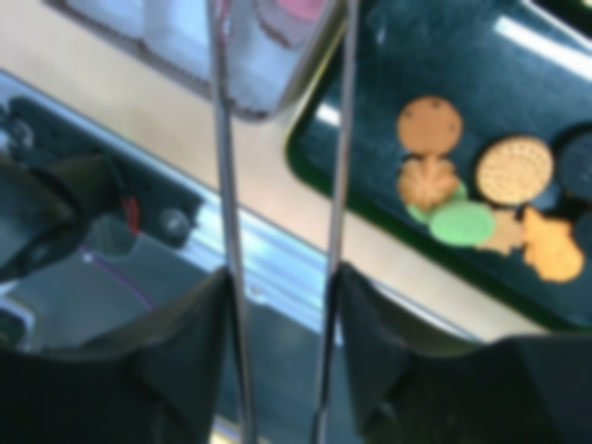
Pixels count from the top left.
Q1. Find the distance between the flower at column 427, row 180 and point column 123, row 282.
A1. Roughly 347 millimeters.

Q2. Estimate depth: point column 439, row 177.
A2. Roughly 257 millimeters.

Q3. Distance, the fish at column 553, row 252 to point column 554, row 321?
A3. Roughly 77 millimeters.

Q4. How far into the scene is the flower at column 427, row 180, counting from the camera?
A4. Roughly 258 millimeters.

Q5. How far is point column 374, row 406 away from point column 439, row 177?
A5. Roughly 211 millimeters.

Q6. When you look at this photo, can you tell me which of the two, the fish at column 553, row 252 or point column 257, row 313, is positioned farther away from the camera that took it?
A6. Point column 257, row 313.

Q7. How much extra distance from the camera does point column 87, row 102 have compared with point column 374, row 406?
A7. Roughly 240 millimeters.

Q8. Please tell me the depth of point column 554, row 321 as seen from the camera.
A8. Roughly 300 millimeters.

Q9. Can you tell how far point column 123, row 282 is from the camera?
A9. Roughly 418 millimeters.

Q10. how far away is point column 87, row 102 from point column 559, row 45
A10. Roughly 357 millimeters.

